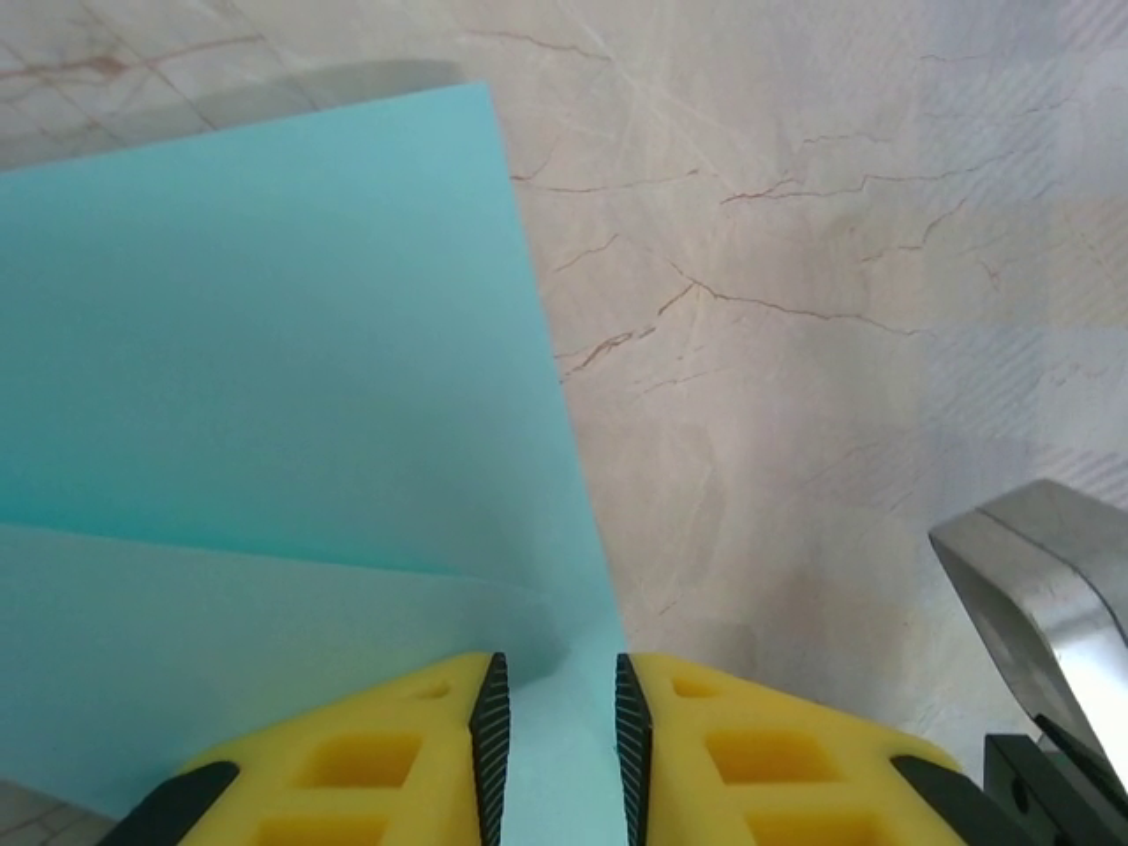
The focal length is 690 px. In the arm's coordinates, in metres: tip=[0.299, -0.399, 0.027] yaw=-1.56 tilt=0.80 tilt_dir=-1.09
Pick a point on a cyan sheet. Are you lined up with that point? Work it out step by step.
Cyan sheet: pixel (265, 353)
Spot straight below the gripper: (519, 665)
Offset right in the picture ≈ -0.034 m
Offset up in the picture ≈ 0.045 m
Picture right, in the arm's axes = (cos(yaw), sin(yaw)) = (cos(-1.56), sin(-1.56)) = (0.011, -1.000)
Picture up, in the arm's axes = (-sin(yaw), cos(yaw)) = (1.000, 0.011)
Move = offset right * picture right + offset up * picture up = -0.034 * (0.011, -1.000) + 0.045 * (1.000, 0.011) = (0.045, 0.034) m
Goal = tip + move = (0.299, -0.399) + (0.045, 0.034) = (0.344, -0.365) m
Distance to move = sqrt(0.045^2 + 0.034^2) = 0.056 m
Lined up (within 0.02 m)? 0.056 >= 0.02, so no
